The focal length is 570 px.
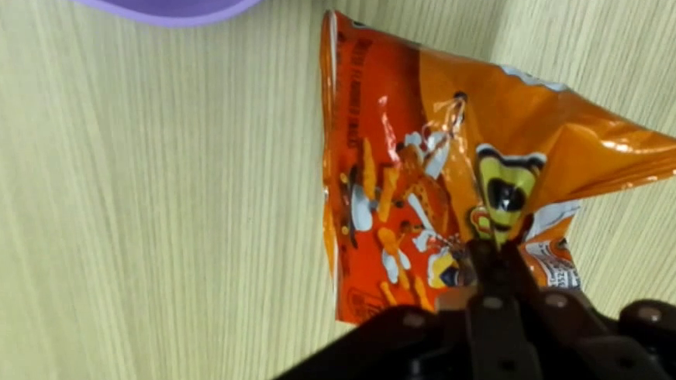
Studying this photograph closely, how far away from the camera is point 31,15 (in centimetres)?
28.0

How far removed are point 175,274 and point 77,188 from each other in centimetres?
7.4

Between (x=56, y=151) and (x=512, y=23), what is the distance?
243 millimetres

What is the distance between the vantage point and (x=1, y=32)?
0.285m

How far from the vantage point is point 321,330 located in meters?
0.374

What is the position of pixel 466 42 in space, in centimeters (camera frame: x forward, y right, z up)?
(27.4, 6.3, 7.1)

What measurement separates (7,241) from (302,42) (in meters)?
0.212

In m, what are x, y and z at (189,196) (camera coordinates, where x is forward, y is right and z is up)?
(0.326, -0.082, -0.004)

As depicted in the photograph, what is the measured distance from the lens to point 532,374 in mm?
90

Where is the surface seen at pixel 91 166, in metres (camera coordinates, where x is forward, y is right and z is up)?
(0.319, -0.131, 0.012)

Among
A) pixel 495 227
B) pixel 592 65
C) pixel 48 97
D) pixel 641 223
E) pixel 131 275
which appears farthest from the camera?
pixel 131 275

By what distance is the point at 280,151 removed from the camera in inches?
12.17

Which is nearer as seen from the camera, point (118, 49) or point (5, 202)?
point (118, 49)

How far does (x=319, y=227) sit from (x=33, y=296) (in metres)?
0.186

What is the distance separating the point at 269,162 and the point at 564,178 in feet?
0.641

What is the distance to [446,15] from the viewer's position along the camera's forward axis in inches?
10.56

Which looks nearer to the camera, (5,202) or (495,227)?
(495,227)

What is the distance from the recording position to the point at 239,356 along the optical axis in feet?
1.272

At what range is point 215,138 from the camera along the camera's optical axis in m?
0.307

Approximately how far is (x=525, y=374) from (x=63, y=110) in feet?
0.923

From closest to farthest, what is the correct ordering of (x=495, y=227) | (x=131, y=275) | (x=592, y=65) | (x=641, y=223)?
(x=495, y=227)
(x=592, y=65)
(x=641, y=223)
(x=131, y=275)

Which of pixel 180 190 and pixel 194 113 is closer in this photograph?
pixel 194 113

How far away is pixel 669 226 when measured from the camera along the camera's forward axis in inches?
12.60
